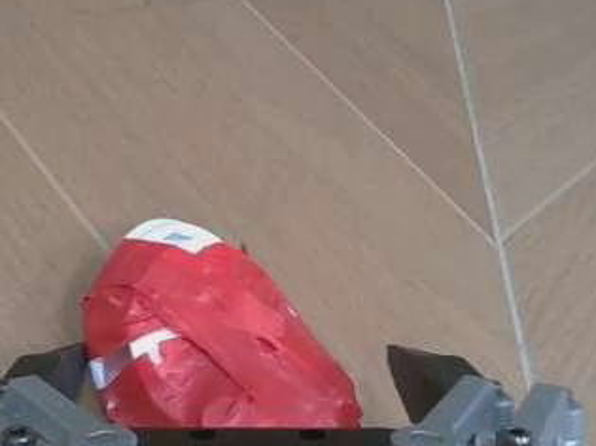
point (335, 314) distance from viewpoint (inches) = 11
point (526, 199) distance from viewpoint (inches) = 14
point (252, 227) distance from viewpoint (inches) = 11
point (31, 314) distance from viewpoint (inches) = 9
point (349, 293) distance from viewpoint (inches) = 11
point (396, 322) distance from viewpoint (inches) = 11
